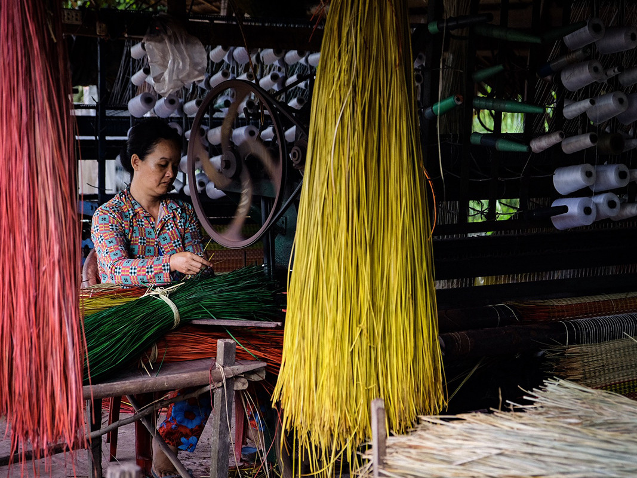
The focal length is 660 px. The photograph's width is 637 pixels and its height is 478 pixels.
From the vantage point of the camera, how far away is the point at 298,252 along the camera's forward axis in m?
1.63

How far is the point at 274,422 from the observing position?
8.07ft

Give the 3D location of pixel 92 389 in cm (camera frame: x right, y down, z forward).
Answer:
(-58, 39, 170)

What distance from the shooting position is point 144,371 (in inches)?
77.0

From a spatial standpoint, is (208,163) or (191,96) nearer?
(208,163)

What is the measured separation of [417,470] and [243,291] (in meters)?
1.17

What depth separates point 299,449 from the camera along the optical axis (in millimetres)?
1655

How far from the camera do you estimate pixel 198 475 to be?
3165mm

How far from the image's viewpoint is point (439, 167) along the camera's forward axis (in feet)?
8.05

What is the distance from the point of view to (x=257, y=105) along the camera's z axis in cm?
283

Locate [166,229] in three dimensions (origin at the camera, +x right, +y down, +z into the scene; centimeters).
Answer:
(-66, -4, 286)

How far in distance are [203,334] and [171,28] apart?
1.58 m

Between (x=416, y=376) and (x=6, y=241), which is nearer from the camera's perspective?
(x=6, y=241)

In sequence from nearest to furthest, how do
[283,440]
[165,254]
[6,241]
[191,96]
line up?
[6,241] → [283,440] → [165,254] → [191,96]

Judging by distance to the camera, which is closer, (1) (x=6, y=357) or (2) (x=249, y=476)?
(1) (x=6, y=357)

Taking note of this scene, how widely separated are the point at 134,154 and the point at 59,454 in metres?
1.73

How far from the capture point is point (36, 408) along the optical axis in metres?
1.34

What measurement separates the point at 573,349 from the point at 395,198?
40.1 inches

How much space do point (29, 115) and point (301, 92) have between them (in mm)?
3628

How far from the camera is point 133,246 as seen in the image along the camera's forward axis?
2799mm

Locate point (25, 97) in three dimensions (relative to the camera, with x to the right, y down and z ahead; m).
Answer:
(-0.58, -0.28, 1.30)

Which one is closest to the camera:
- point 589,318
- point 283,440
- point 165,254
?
point 283,440

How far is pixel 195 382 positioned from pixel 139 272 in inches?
31.7
